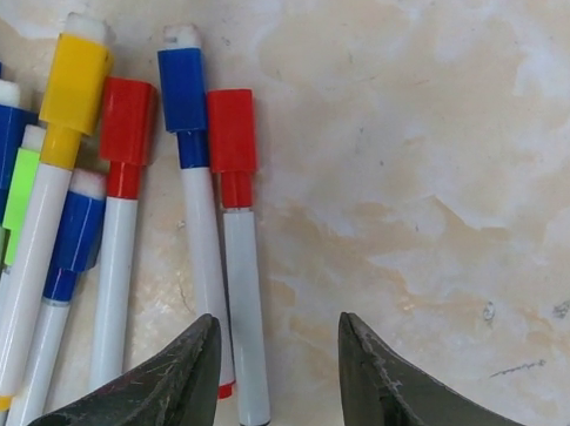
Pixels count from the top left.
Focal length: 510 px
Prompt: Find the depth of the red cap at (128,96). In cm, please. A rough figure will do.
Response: Maybe 14 cm.

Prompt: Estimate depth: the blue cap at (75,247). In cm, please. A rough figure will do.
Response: 15 cm, roughly.

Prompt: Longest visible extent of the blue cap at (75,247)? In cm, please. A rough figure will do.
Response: close to 3 cm

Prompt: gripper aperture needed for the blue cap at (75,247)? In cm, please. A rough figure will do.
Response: I'd say 1 cm.

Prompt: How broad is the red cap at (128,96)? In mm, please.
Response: I'd put it at 13 mm.

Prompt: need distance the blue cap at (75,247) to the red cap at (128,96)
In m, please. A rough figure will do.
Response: The distance is about 0.05 m.

